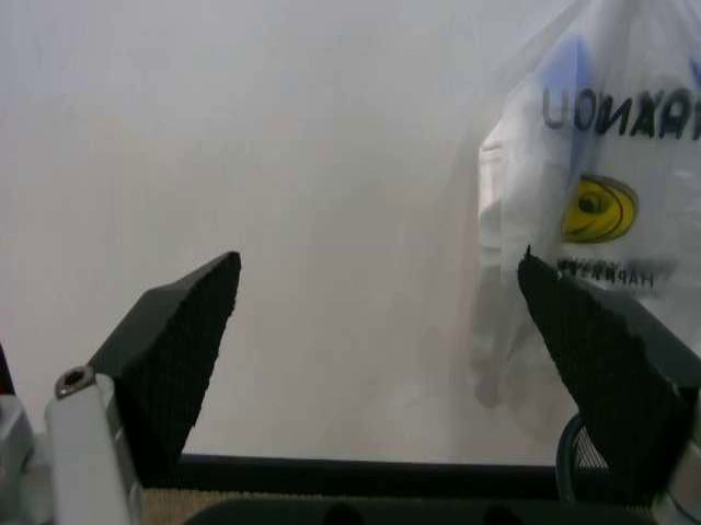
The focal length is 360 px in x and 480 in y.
- How far from the camera would you say pixel (38, 264) is? I need it in cm.
- 46.9 cm
- Checking: how far is pixel (161, 66) from my camera right now? I need it in cm.
- 40.8 cm
- depth from camera for pixel (415, 266)
I need it in cm.
- 45.6 cm
- How far is pixel (665, 247) from where the picture was taken? I need it in cm.
- 41.4 cm
- Pixel (579, 108) or pixel (193, 456), which one's closer?
- pixel (579, 108)
- How far from pixel (437, 324) is pixel (193, 456)? I need it in cm.
- 38.4 cm
